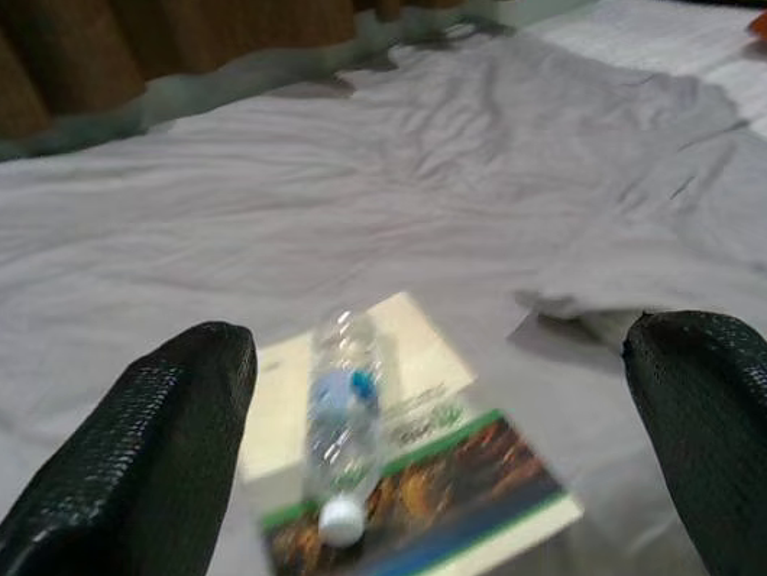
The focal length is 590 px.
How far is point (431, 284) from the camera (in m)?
0.60
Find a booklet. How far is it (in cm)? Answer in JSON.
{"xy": [465, 498], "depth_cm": 40.6}
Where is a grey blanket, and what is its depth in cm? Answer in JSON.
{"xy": [507, 180], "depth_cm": 77.3}
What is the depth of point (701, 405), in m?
0.08
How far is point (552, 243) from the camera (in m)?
0.64
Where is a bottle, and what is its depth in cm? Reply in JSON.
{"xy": [343, 436], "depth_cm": 42.3}
